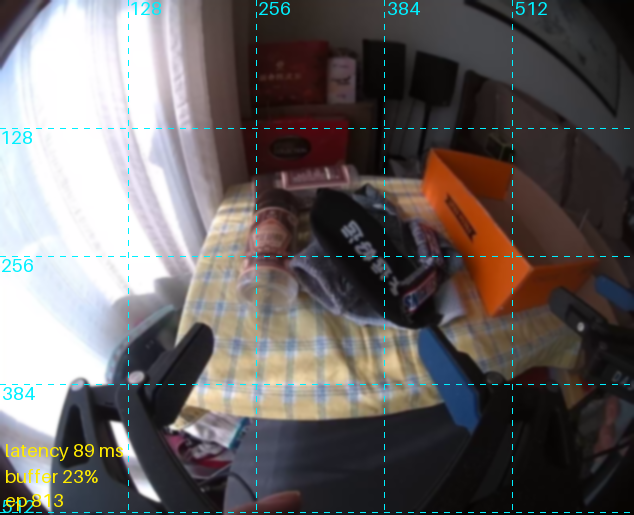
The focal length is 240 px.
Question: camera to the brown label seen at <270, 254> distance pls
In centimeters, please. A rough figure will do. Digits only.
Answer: 24

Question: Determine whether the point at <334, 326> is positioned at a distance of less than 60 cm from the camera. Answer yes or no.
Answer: yes

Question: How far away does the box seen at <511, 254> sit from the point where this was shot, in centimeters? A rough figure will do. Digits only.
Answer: 20

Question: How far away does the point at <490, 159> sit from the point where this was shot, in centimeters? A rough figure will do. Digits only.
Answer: 39

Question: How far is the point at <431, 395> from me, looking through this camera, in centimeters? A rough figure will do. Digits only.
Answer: 19

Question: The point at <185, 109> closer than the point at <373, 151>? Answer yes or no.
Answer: yes

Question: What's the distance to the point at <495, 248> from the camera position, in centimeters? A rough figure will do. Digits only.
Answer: 23

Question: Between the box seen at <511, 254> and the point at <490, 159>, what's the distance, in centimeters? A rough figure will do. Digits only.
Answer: 31

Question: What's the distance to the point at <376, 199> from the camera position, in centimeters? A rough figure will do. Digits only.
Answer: 35

